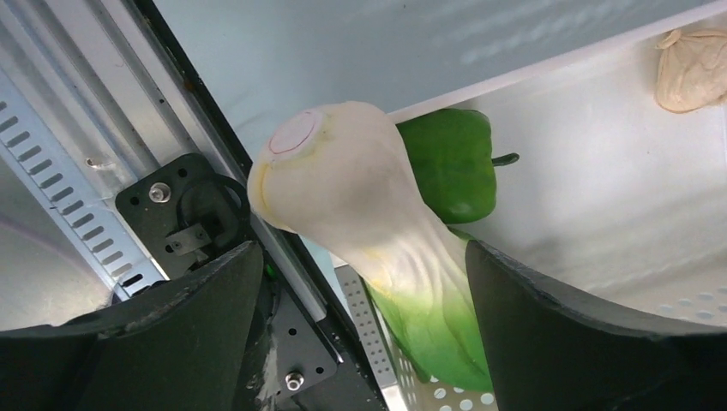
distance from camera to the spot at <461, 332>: 19 centimeters.
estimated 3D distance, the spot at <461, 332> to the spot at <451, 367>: 3 centimeters.
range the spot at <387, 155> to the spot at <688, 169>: 27 centimeters.
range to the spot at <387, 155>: 12 centimeters.
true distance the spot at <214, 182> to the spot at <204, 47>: 9 centimeters.
